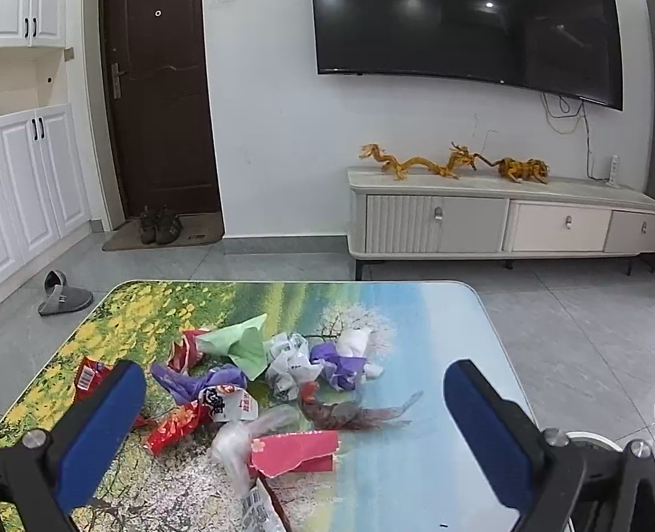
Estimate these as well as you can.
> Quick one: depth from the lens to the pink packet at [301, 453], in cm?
25.0 centimeters or so.
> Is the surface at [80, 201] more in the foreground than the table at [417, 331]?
Nope.
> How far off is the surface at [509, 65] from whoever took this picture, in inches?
Estimated at 47.5 inches.
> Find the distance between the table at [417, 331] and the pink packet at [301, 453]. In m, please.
approx 0.233 meters
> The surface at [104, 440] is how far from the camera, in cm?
It's roughly 7.0 centimeters from the lens.
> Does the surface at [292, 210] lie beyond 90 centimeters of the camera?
Yep.
